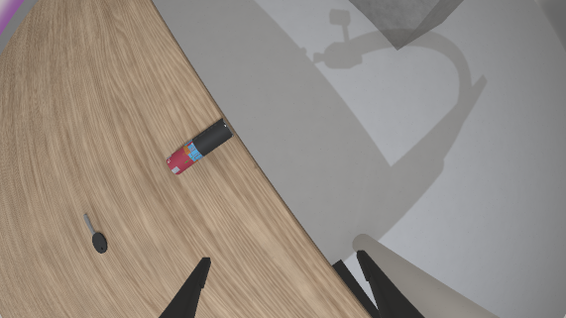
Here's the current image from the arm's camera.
the battery near (199,147) camera range ... 20.0 cm
point-to-point distance the key near (96,238)–the battery near (199,147) ... 19.8 cm
camera depth of the surface at (429,93) ... 94.6 cm
the surface at (199,151) to the surface at (180,273) straight line ... 13.9 cm
larger camera distance the surface at (423,102) or the key near (96,238) ... the surface at (423,102)
the surface at (499,235)/the surface at (146,101) farther from lens ... the surface at (499,235)
depth of the surface at (199,151) ... 20.2 cm
measured depth of the surface at (237,228) ... 21.4 cm
